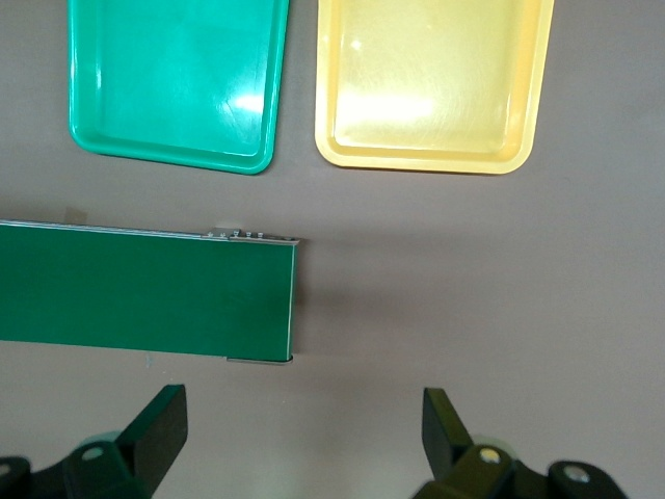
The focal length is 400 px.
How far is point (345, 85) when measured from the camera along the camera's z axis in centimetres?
49.6

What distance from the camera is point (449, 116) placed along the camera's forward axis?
19.80 inches

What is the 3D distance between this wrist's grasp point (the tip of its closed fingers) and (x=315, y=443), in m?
0.503

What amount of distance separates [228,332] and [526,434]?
0.466 meters

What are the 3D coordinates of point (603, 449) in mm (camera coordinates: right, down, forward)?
(406, 300, 603)

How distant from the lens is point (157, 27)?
485 millimetres

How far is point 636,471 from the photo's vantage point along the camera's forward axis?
61.0cm

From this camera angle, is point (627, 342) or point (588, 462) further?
point (588, 462)

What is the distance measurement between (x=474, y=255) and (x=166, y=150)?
423mm

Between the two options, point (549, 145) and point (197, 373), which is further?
point (197, 373)

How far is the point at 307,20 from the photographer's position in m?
0.481

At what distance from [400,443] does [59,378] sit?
1.702 ft

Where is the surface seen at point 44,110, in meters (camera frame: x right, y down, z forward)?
(-0.372, -0.180, 0.509)

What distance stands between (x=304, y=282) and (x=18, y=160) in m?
0.409

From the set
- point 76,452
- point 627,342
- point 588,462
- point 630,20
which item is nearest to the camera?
point 76,452

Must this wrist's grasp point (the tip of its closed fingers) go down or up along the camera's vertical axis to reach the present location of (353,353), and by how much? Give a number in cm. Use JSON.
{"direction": "down", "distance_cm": 8.7}

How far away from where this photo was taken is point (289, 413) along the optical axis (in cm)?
59.8

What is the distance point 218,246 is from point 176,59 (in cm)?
24.0

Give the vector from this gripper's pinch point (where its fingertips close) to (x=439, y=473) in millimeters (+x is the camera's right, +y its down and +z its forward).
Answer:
(43, 9, -41)

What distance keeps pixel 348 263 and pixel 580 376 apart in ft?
1.236

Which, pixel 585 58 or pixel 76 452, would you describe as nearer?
pixel 76 452

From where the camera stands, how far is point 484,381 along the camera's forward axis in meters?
0.581

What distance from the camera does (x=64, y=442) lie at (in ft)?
2.020

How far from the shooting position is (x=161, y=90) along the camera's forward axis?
1.645 ft

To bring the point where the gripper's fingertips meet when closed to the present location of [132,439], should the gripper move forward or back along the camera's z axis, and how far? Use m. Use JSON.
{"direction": "back", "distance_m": 0.050}

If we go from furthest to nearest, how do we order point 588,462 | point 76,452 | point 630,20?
point 588,462
point 630,20
point 76,452

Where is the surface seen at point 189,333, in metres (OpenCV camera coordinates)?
(-0.181, 0.102, 0.498)
